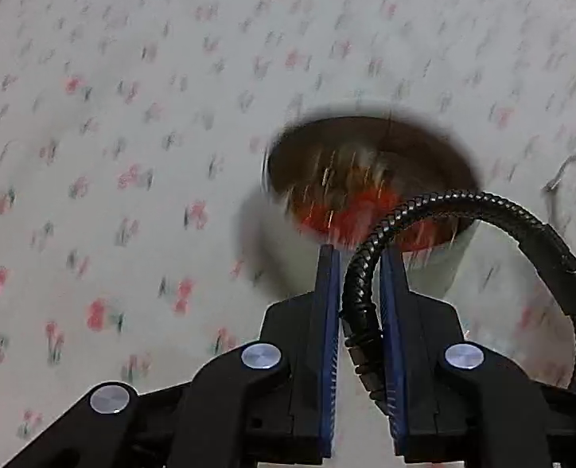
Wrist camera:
distance from camera to the spot at 278,45:
13.7 inches
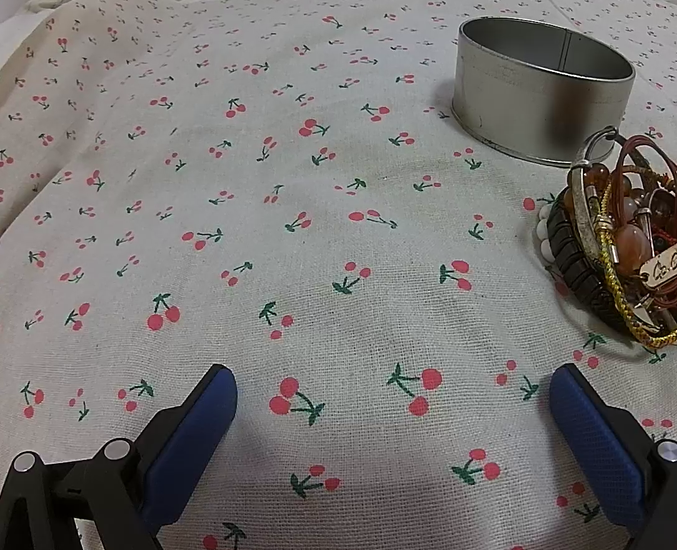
distance from camera to the spot at 564,504:
2.8 inches
